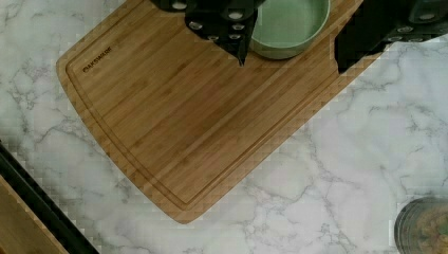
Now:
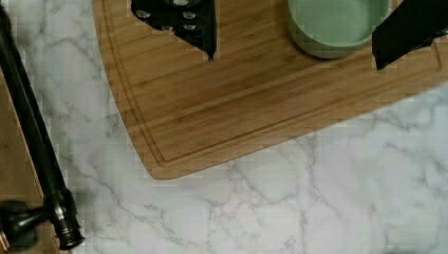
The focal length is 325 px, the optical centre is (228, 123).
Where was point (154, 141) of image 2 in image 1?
[169, 190]
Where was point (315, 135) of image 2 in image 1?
[307, 126]
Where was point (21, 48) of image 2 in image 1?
[12, 154]
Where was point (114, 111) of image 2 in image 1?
[121, 177]
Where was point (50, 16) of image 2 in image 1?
[28, 113]
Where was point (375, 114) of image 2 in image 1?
[351, 87]
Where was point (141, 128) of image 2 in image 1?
[152, 183]
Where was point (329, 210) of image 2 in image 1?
[346, 186]
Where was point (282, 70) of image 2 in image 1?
[256, 81]
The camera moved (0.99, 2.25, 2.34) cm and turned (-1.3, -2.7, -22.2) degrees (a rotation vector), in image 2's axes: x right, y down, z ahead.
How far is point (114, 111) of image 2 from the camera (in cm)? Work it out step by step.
In image 1: (121, 177)
Lens distortion: small
With the camera's turn undone = (121, 177) rotated by (1.3, 2.7, 22.2) degrees = (127, 128)
Disparity in y = 128 - 111 = 17 px
Pixels from centre = 128 - 123 = 5 px
Depth = (focal length · move down - pixels from centre · move ahead) / disparity = (325 · 2.25 - 5 · 2.34) / 17 = (731.25 - 11.7) / 17 = 719.55 / 17 = 42.3 cm
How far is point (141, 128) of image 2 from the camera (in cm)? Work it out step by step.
In image 1: (152, 183)
Lens distortion: small
With the camera's turn undone = (152, 183) rotated by (1.3, 2.7, 22.2) degrees = (152, 145)
Disparity in y = 145 - 128 = 17 px
Pixels from centre = 145 - 123 = 22 px
Depth = (focal length · move down - pixels from centre · move ahead) / disparity = (325 · 2.25 - 22 · 2.34) / 17 = (731.25 - 51.48) / 17 = 679.77 / 17 = 40.0 cm
